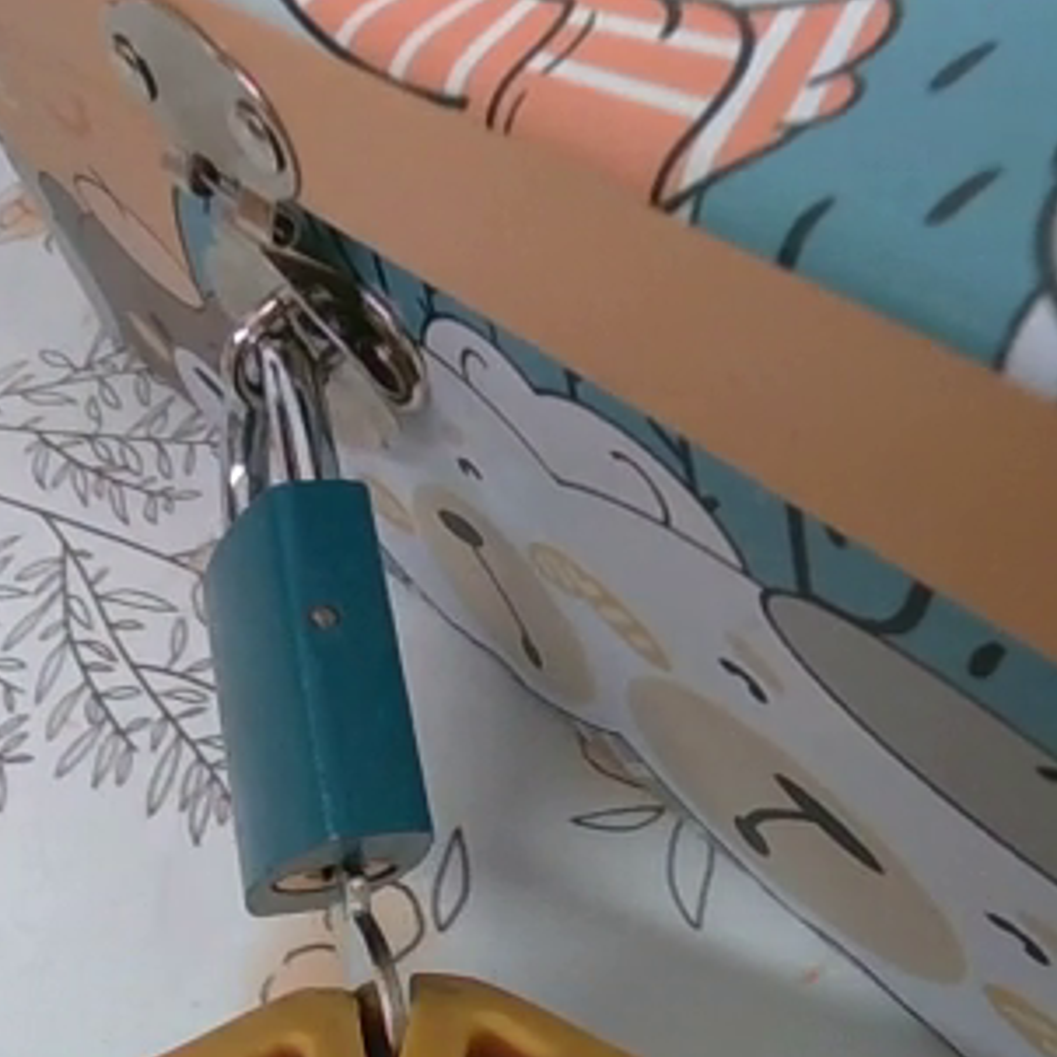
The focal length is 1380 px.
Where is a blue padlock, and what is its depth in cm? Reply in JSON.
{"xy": [313, 701], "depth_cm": 8.8}
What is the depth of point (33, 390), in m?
0.181
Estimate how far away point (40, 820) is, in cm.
13.7
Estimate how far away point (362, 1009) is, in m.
0.087
